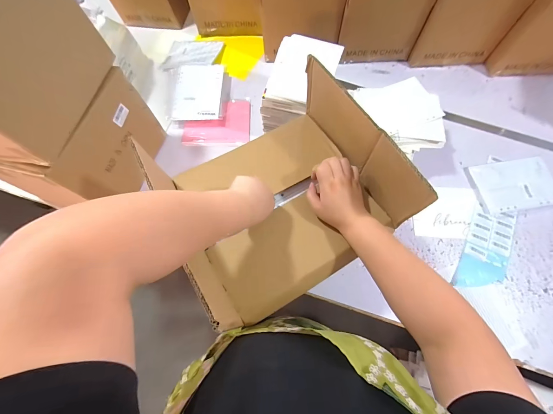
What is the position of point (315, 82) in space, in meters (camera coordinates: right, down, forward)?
(0.071, -0.225, 0.467)

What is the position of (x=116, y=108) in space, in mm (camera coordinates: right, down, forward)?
(-381, -236, 616)

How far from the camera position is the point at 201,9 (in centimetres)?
90.5

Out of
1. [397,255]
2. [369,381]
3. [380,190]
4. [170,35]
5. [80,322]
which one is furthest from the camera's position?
[170,35]

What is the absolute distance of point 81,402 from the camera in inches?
5.18

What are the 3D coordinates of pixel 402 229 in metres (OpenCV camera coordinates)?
(0.344, 0.062, 0.705)

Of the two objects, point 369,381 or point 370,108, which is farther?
point 370,108

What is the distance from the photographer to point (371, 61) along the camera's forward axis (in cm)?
91.5

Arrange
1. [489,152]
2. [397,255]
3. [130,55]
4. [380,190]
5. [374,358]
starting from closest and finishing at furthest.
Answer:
[374,358]
[397,255]
[380,190]
[489,152]
[130,55]

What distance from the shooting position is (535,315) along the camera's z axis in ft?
1.999

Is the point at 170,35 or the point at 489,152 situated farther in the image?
the point at 170,35

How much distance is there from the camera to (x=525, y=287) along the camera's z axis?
2.101 feet

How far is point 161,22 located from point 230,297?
110.5 cm

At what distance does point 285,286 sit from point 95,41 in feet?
2.059

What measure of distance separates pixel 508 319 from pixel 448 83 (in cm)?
76.0

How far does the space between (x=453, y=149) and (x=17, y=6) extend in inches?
40.62

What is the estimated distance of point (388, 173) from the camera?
0.416 meters

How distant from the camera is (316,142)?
1.743ft

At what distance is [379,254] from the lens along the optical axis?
1.324ft

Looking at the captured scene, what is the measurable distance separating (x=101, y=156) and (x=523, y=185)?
1106 mm

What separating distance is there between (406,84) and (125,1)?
1027mm

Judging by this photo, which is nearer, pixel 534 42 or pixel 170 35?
pixel 534 42

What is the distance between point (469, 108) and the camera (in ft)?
2.911
